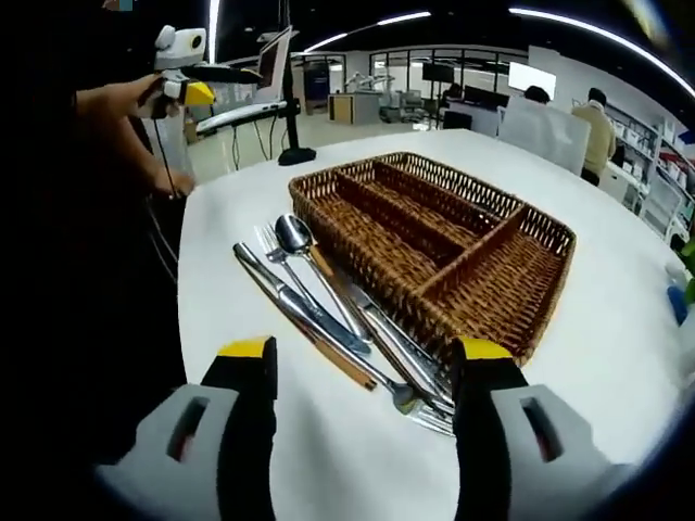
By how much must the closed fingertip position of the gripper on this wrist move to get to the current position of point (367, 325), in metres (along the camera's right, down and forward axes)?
(-0.004, 0.017, 0.066)

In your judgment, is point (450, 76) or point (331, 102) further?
point (331, 102)

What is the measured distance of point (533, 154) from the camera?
78.5cm

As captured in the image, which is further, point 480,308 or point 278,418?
point 480,308

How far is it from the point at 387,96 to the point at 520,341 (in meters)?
5.51

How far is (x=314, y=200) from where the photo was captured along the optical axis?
0.37 m

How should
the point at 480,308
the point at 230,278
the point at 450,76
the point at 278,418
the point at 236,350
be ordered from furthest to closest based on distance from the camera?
1. the point at 450,76
2. the point at 230,278
3. the point at 480,308
4. the point at 278,418
5. the point at 236,350

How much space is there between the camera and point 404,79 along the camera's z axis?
4.52 m

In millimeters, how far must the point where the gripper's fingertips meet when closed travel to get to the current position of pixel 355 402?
66

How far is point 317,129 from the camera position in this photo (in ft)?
13.97

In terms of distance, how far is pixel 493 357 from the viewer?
7.9cm

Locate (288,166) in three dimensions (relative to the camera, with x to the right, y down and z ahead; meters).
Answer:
(-0.174, -0.188, 0.528)

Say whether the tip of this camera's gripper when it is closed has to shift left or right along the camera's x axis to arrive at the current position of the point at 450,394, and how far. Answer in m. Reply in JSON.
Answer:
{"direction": "right", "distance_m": 0.059}

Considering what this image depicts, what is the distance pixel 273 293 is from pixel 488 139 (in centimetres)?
109.6

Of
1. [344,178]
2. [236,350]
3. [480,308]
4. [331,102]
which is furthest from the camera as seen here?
[331,102]

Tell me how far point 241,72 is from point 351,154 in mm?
365

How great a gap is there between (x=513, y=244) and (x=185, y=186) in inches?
26.60

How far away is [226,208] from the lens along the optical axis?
37.7 centimetres

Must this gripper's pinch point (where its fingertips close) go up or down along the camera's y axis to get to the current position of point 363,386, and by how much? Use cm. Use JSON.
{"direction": "down", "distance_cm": 5.5}

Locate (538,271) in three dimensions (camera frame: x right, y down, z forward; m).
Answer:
(0.228, 0.037, 0.227)

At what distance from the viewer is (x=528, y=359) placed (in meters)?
0.11

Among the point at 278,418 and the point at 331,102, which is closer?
the point at 278,418

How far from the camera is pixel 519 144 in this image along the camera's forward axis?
2.709 feet

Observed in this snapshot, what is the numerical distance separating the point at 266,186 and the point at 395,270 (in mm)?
339

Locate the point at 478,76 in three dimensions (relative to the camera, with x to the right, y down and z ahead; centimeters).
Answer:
(258.6, -360.6, 350.9)

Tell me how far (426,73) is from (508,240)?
4032 mm

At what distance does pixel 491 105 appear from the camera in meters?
3.10
